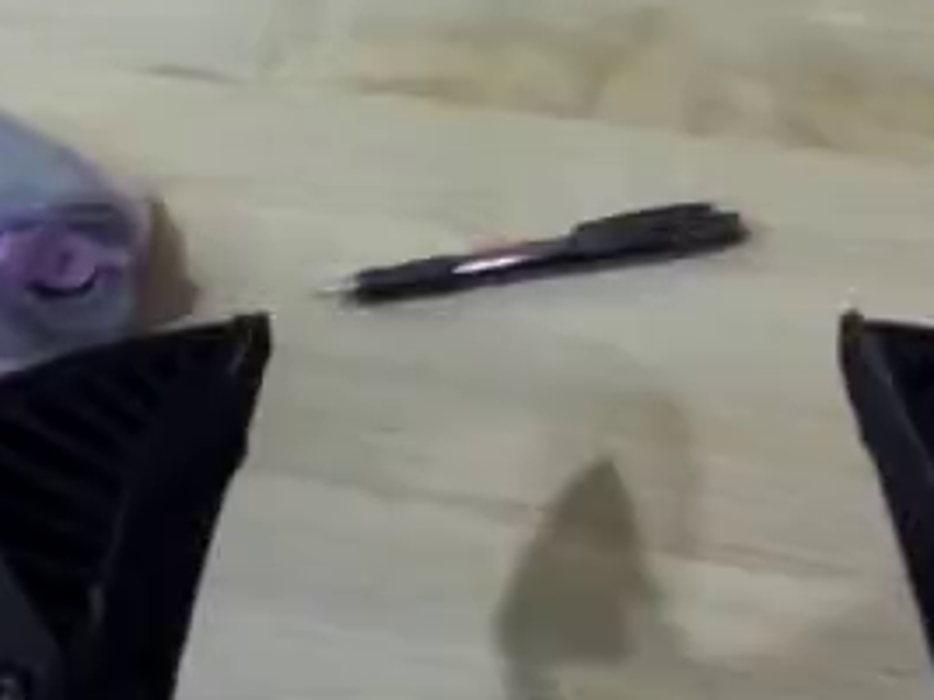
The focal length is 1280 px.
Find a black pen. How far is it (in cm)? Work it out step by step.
Location: (687, 229)
Opposite edges: (336, 284), (744, 221)
Size in pixels = √((744 - 336)² + (284 - 221)²) = 413 px
Real size ≈ 13.5 cm
Distance = focal length · real size / size in pixels = 1280 · 13.5 / 413 = 41.8 cm
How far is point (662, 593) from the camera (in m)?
0.39
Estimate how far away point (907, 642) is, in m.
0.37
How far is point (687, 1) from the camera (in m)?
0.45
